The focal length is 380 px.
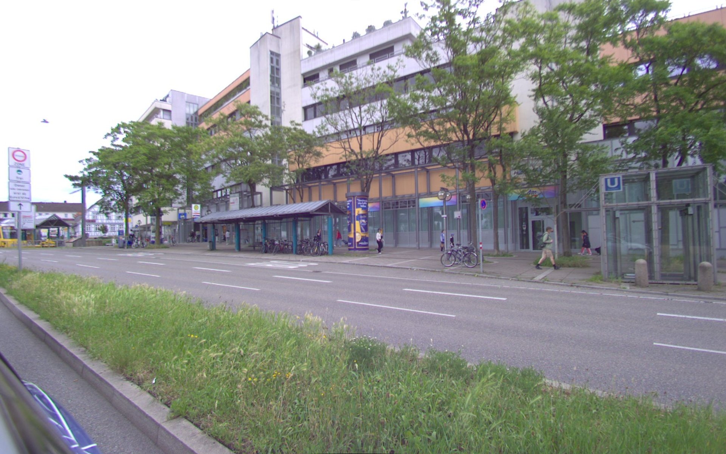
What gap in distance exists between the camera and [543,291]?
11.2 meters

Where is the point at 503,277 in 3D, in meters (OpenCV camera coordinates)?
(5.46, 1.89, 14.06)

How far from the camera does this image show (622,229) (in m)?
12.8

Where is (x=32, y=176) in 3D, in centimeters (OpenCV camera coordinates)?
(-1062, -155, 1233)

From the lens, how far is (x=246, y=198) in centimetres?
4631

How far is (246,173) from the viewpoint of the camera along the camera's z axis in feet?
101

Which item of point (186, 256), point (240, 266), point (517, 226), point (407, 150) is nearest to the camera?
point (240, 266)

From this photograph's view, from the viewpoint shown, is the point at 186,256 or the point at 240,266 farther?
the point at 186,256

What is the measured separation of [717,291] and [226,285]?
14.1 meters

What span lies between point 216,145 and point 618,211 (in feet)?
114

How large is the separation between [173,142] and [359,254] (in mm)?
25314

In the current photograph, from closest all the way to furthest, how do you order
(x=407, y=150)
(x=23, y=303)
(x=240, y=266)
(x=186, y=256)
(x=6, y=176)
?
(x=23, y=303), (x=6, y=176), (x=240, y=266), (x=186, y=256), (x=407, y=150)

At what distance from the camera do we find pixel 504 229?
25.7 metres

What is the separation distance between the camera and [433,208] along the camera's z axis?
31.6 meters

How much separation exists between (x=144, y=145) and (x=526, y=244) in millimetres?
35154

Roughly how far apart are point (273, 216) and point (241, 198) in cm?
1778

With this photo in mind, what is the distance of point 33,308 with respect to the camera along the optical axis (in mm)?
6551

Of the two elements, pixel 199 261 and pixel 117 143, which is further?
pixel 117 143

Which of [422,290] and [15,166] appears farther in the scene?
[15,166]

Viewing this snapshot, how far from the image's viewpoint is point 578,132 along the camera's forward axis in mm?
15955

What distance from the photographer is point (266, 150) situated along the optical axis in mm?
34624

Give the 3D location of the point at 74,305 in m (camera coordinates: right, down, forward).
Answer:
(-4.49, 1.22, 5.99)

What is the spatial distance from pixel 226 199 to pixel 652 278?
145 ft
